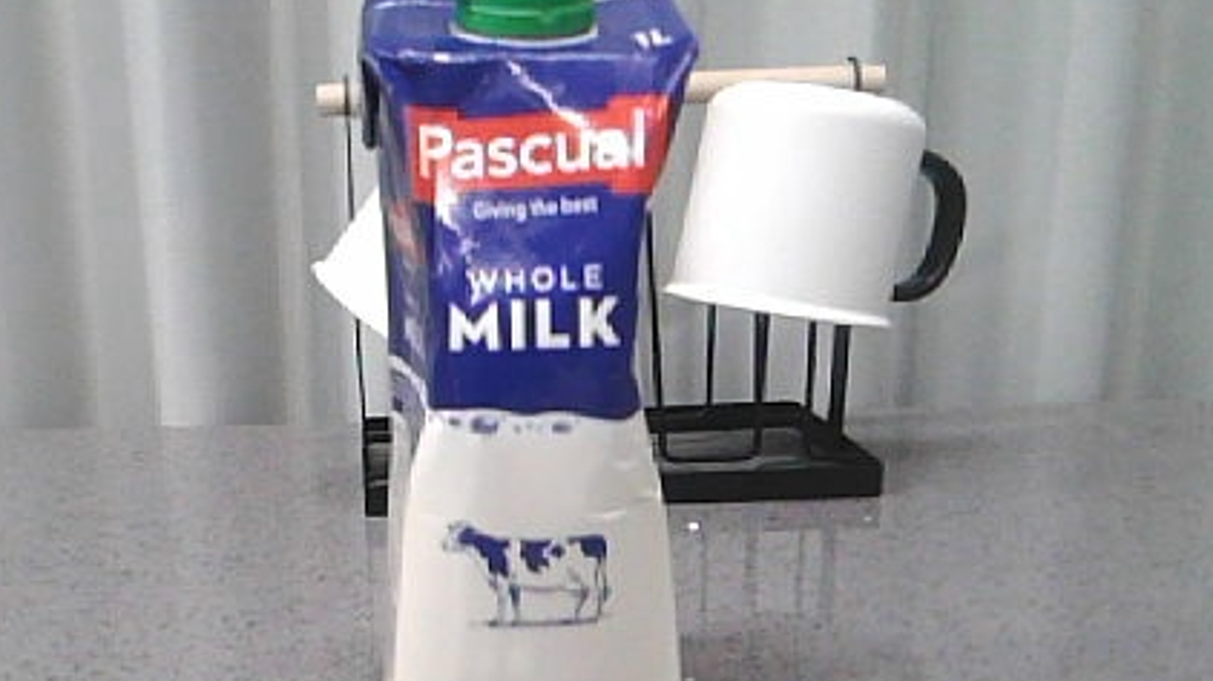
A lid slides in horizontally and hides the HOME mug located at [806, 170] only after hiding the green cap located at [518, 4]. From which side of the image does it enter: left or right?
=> Left
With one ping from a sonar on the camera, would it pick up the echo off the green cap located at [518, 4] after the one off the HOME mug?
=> No
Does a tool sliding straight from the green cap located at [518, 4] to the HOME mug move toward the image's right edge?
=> Yes
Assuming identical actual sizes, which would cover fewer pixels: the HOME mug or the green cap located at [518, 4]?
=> The HOME mug
